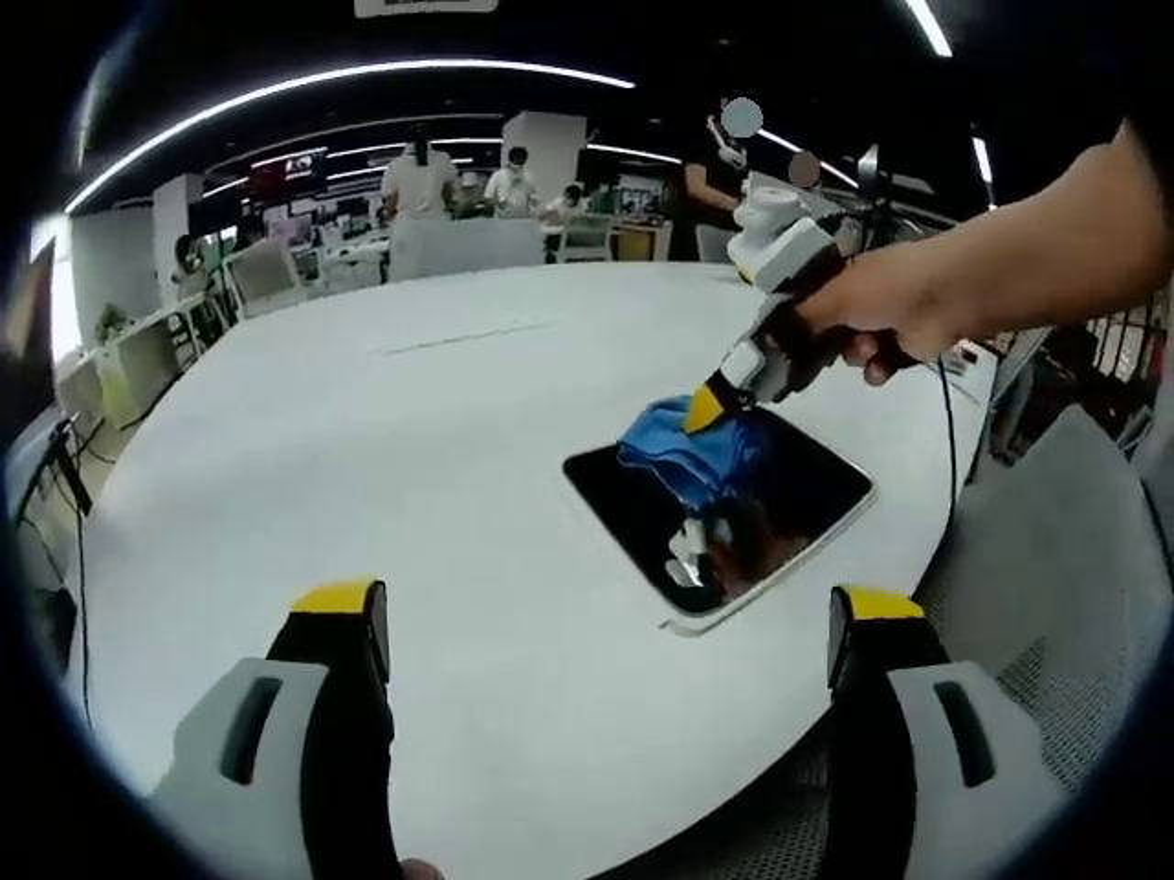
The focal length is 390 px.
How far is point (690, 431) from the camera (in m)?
0.301
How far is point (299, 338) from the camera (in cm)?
62.8
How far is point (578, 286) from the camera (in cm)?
90.0
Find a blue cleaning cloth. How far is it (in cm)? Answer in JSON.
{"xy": [707, 466], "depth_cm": 27.9}
